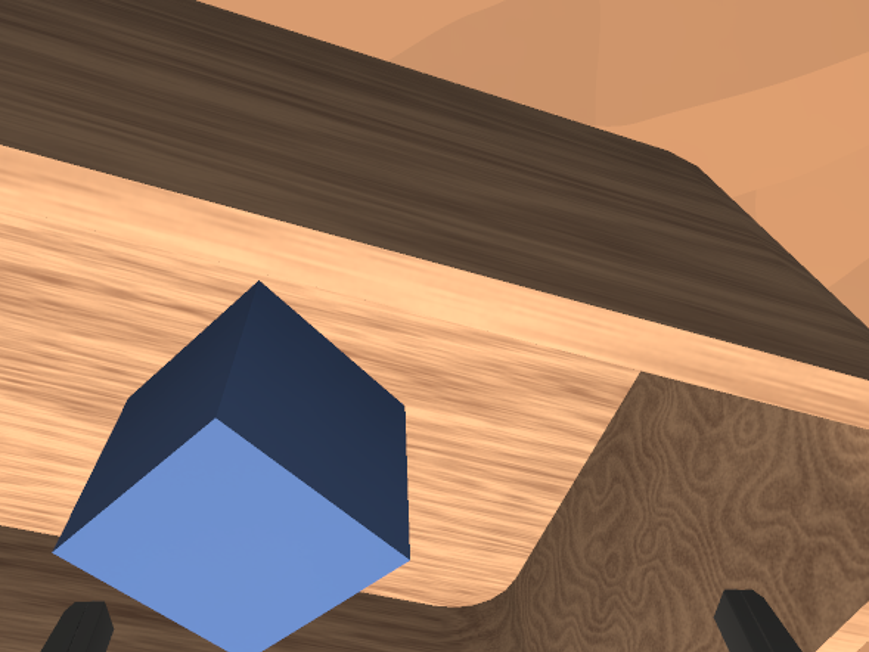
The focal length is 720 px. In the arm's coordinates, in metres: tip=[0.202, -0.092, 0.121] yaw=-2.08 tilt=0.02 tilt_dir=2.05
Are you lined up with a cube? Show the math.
Cube: at (248, 483)
Spot straight below the gripper: (406, 354)
Gap right in the image ≈ -0.026 m
Gap up in the image ≈ 0.005 m (measured in the arm's xy plane; from this camera angle, the point appears below the landing spot)
Image right, in the arm's axes = (cos(yaw), sin(yaw)) = (cos(-2.08), sin(-2.08)) = (-0.487, -0.873)
Image up, in the arm's axes = (-sin(yaw), cos(yaw)) = (0.873, -0.487)
Move = gap right × image right + gap up × image up = -0.026 × (-0.487, -0.873) + 0.005 × (0.873, -0.487) = (0.017, 0.020) m
Goal = tip + move = (0.202, -0.092) + (0.017, 0.020) = (0.219, -0.072) m
Length of the move = √(0.017² + 0.020²) = 0.026 m
Lined up (within 0.02 m)? 0.026 ≥ 0.02, so no
